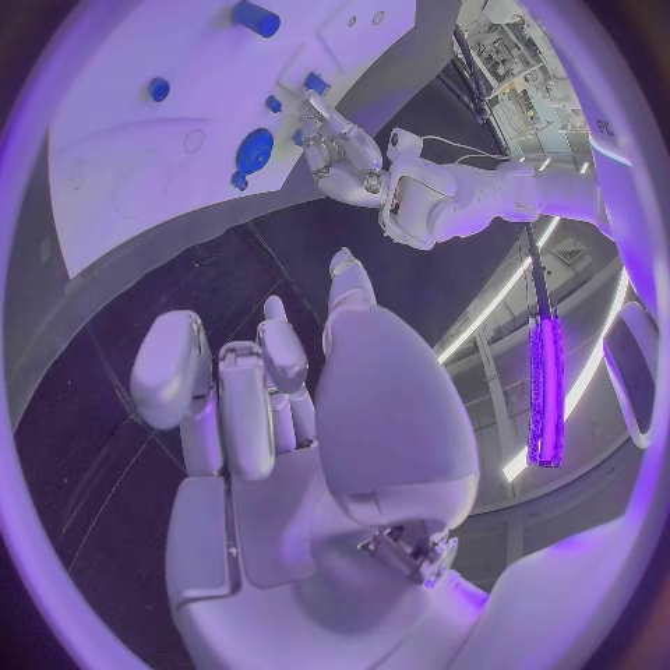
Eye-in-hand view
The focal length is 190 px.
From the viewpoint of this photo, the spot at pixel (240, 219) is 35 cm away.
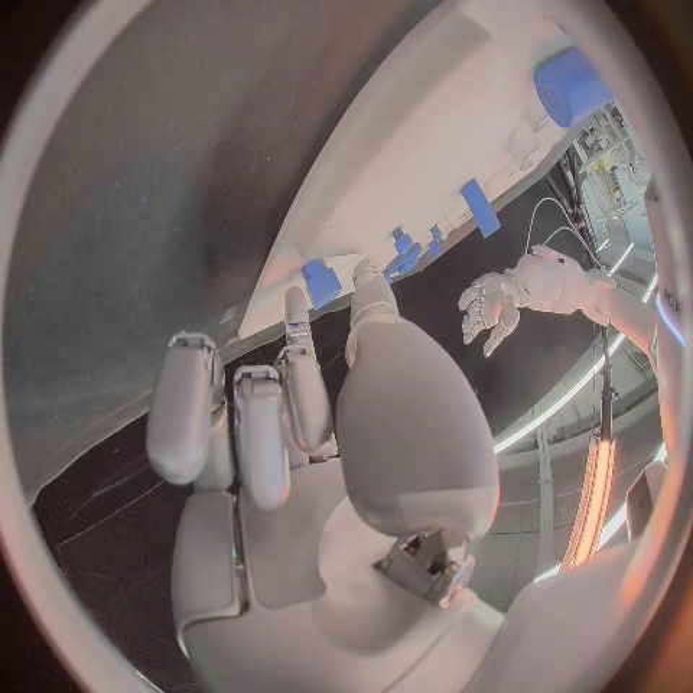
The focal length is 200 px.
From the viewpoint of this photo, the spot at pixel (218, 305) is 11 cm away.
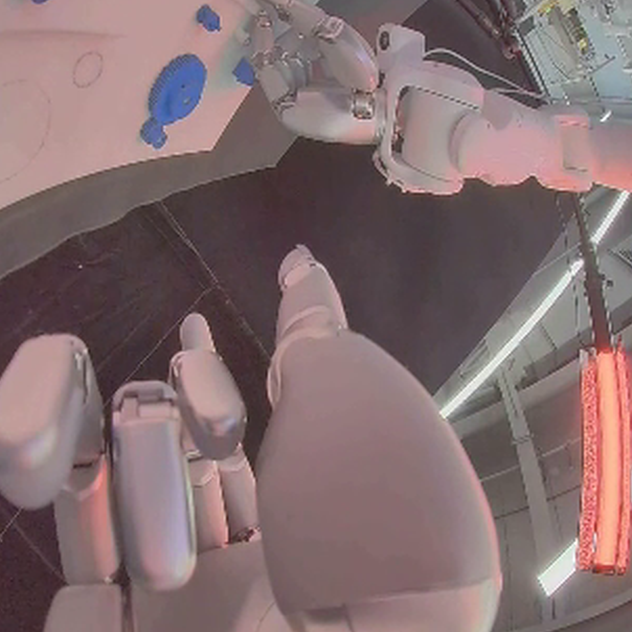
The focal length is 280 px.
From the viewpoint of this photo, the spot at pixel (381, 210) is 106 cm away.
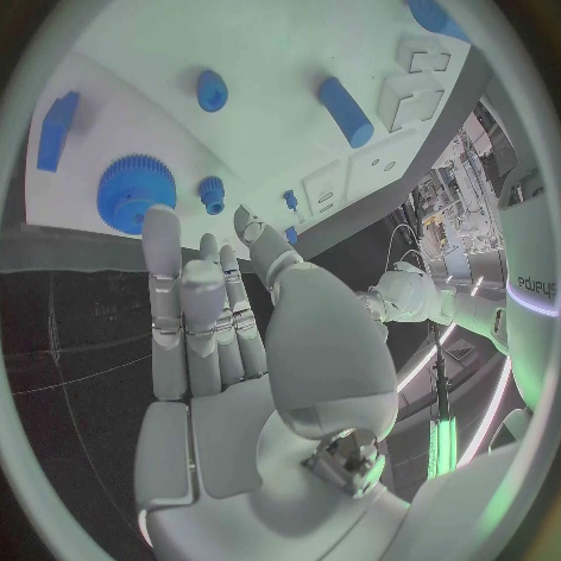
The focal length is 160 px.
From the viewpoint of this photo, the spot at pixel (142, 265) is 17 cm away.
